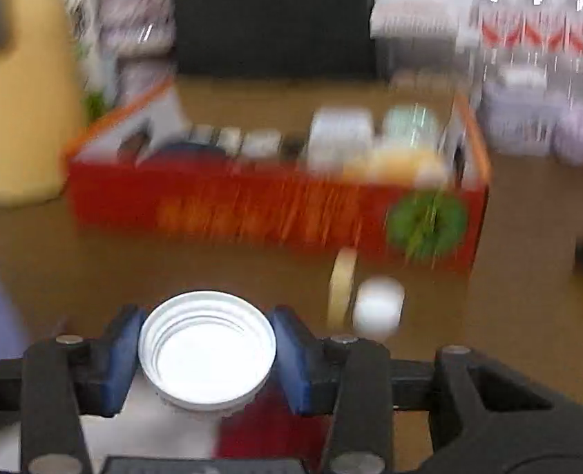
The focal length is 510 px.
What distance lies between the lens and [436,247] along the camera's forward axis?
34.9 centimetres

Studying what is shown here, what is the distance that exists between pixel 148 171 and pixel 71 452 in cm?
32.6

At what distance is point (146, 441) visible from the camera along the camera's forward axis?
22.4 cm

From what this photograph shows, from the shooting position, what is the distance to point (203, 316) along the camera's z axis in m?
0.13

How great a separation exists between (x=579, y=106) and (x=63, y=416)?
2.002 ft

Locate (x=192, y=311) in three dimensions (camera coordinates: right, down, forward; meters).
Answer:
(-0.026, 0.020, 0.134)

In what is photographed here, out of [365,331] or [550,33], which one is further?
[550,33]

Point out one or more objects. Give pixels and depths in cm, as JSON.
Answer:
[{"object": "white ribbed screw lid", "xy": [206, 354], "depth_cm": 13.0}, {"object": "white cap", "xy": [376, 302], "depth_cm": 31.4}]

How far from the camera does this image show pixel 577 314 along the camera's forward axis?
311 millimetres

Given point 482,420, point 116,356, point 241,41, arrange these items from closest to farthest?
point 482,420 → point 116,356 → point 241,41

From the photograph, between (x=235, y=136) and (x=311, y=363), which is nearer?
(x=311, y=363)

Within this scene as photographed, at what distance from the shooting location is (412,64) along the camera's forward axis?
56.1 centimetres

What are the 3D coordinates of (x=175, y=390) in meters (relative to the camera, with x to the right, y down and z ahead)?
(-0.028, 0.039, 0.123)

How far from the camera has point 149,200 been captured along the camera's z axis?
382 millimetres

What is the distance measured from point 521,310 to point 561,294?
0.131 ft

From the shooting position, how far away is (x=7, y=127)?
1.388 feet

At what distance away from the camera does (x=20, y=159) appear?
0.44 meters

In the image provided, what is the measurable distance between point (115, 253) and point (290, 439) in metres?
0.23
